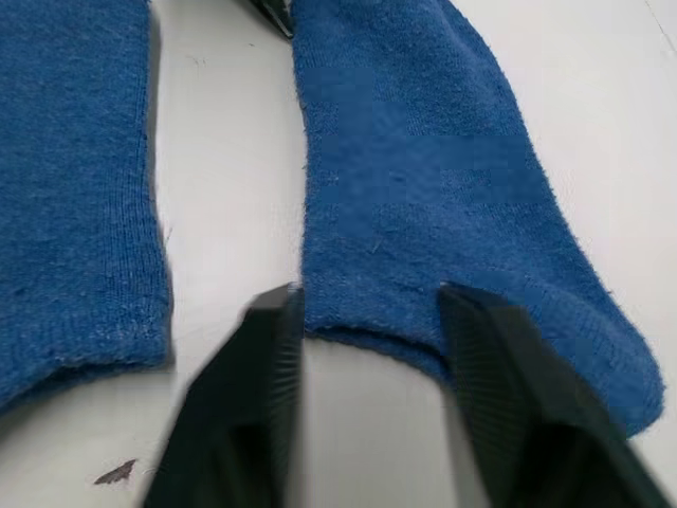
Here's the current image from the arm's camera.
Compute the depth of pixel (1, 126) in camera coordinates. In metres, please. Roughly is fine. Around 0.10 metres.
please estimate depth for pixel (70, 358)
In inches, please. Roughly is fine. Depth: 3 inches.
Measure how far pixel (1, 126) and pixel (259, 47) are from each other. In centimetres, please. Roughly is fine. I get 8 centimetres.
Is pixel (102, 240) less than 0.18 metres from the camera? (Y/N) Y
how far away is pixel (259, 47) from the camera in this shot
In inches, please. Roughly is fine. It's roughly 5 inches from the lens.
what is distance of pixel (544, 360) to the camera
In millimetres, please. Somewhere near 65 millimetres.
